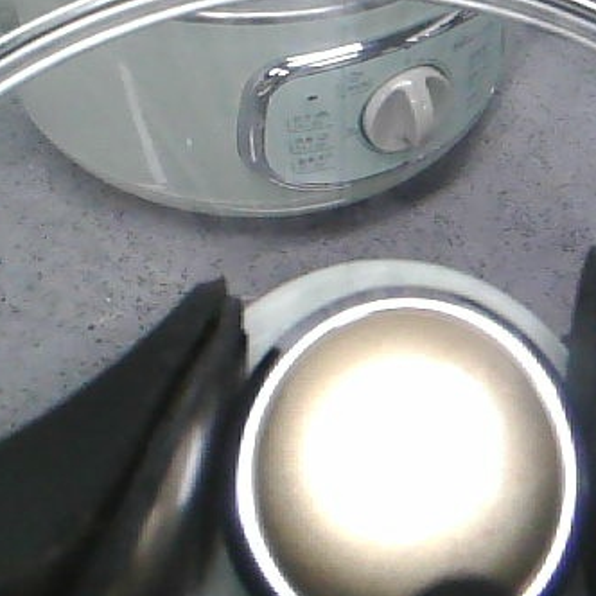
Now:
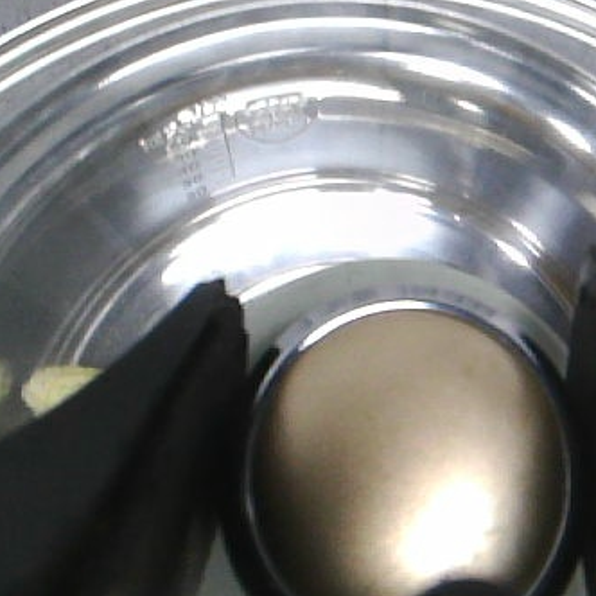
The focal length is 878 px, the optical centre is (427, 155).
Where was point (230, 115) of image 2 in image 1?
out of view
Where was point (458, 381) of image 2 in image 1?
moved
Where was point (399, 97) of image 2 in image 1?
out of view
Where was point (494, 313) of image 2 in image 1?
moved
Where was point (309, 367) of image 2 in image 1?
moved
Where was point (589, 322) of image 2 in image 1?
on the gripper
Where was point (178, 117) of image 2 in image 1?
out of view
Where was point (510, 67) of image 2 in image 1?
out of view
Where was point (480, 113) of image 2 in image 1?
out of view
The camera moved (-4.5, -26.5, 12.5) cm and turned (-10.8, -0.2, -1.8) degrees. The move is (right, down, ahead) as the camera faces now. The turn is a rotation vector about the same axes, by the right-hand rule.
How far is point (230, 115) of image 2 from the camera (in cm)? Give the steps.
Same point in image 1: out of view, so can't triangulate
Estimated depth: about 20.3 cm
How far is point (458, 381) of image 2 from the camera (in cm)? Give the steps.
Same point in image 1: it moved, so can't triangulate
Estimated depth: about 10.3 cm
